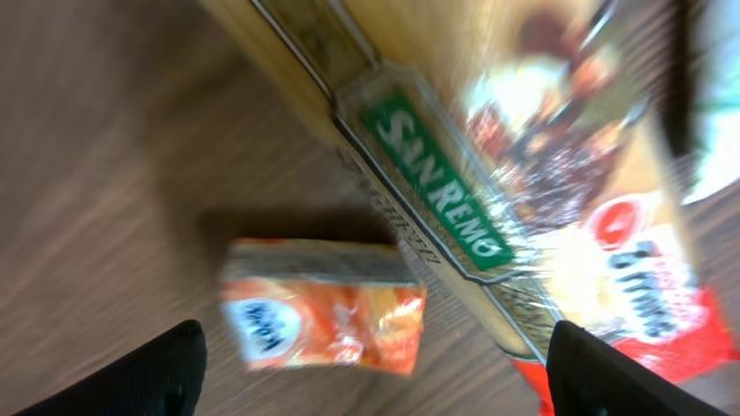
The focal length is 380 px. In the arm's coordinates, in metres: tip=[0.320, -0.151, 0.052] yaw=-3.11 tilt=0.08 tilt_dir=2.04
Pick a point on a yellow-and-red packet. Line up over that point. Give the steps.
Yellow-and-red packet: at (325, 296)
Spot straight below the gripper: (364, 214)
Error right in the image ≈ -0.014 m
Error up in the image ≈ -0.017 m
Image right, in the arm's axes = (cos(yaw), sin(yaw)) = (cos(-3.11), sin(-3.11)) = (-1.000, -0.032)
Image up, in the arm's axes = (-sin(yaw), cos(yaw)) = (0.032, -1.000)
Move = error right × image right + error up × image up = -0.014 × (-1.000, -0.032) + (-0.017) × (0.032, -1.000) = (0.013, 0.017) m
New position = tip + move = (0.320, -0.151) + (0.013, 0.017) = (0.333, -0.134) m
Length of the move = √(0.013² + 0.017²) = 0.021 m
Lined up before the move (within 0.02 m)? 0.021 ≥ 0.02, so no
